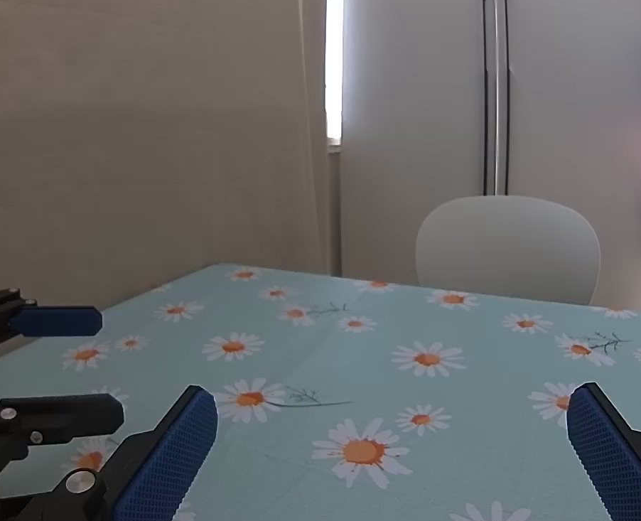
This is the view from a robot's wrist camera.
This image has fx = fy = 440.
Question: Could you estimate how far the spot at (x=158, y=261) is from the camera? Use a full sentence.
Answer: The spot at (x=158, y=261) lies at roughly 60.4 cm from the camera.

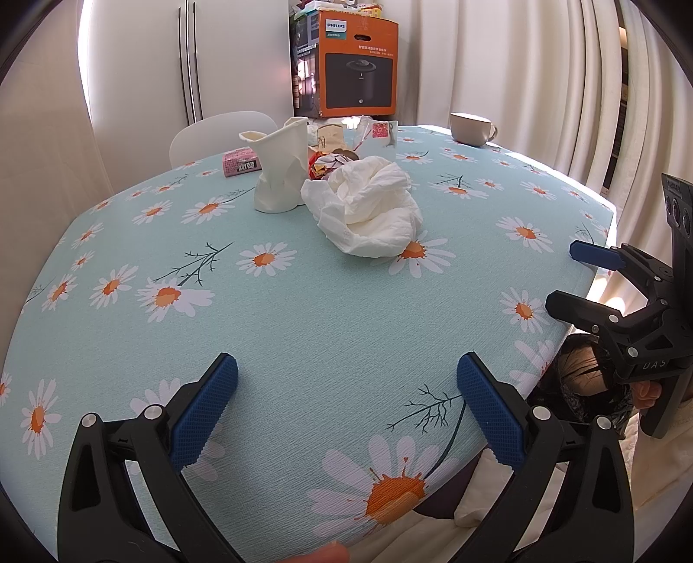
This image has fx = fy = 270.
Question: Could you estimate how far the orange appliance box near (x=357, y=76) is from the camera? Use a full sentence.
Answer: The orange appliance box near (x=357, y=76) lies at roughly 93.1 cm from the camera.

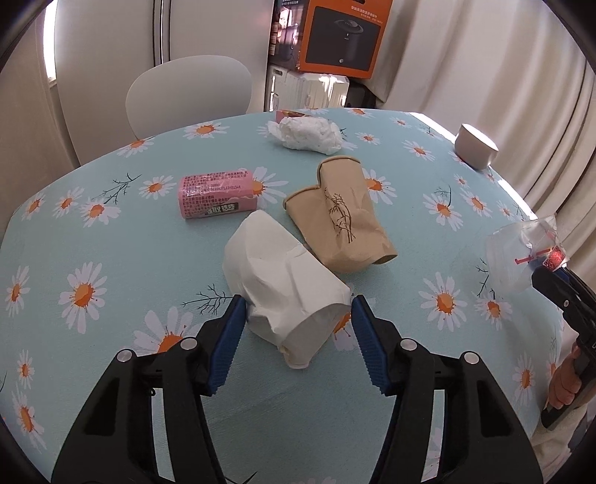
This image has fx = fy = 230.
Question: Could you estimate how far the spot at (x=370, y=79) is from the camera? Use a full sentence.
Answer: The spot at (x=370, y=79) lies at roughly 97.2 cm from the camera.

